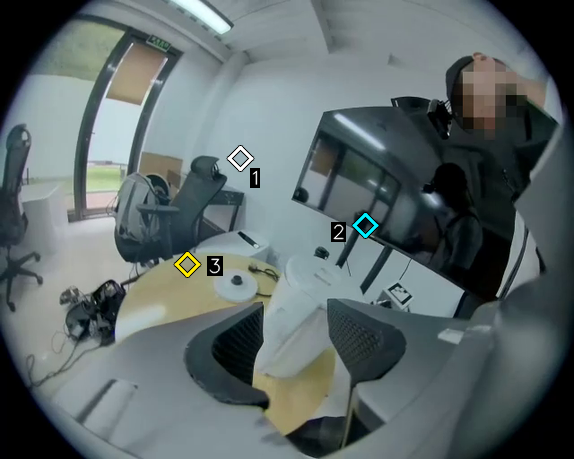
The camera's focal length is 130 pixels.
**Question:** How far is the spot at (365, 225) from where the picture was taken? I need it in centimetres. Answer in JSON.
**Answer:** {"estimate_cm": 60.6}

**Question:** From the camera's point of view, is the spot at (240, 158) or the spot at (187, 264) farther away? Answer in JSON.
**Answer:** {"estimate": "spot at (240, 158)"}

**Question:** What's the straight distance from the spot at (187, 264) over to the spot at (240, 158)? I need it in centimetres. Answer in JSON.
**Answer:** {"estimate_cm": 136.8}

